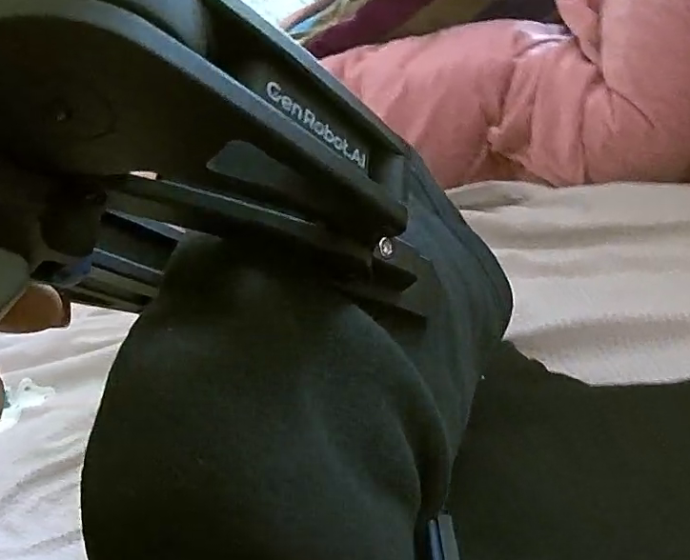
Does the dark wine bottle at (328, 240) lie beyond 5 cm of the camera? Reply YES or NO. not in this picture
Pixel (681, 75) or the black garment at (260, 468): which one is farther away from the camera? pixel (681, 75)
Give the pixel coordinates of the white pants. not in view
